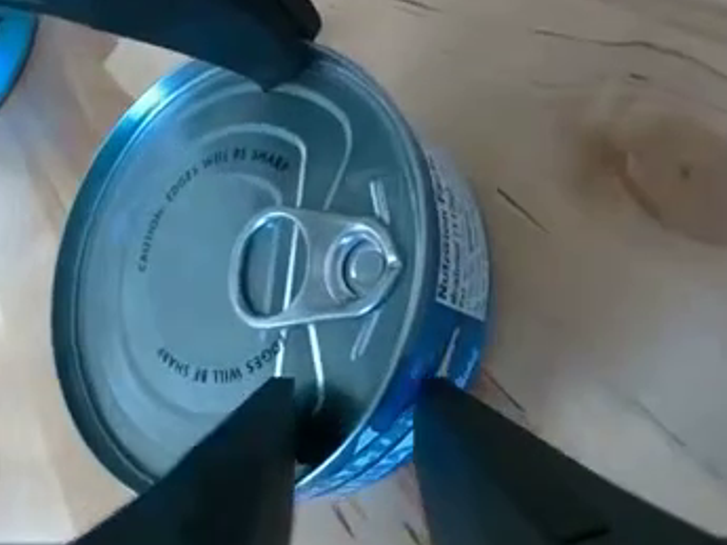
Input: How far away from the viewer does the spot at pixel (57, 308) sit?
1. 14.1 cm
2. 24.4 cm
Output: 1. 14.1 cm
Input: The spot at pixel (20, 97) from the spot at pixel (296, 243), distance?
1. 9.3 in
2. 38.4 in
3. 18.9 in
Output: 1. 9.3 in
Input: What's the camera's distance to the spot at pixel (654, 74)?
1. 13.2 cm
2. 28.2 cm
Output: 1. 13.2 cm
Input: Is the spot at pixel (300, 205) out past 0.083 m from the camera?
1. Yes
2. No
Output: 1. Yes
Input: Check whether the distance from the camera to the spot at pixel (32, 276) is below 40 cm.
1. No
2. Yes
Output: 2. Yes
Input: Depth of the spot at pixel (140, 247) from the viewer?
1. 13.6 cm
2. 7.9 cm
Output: 1. 13.6 cm
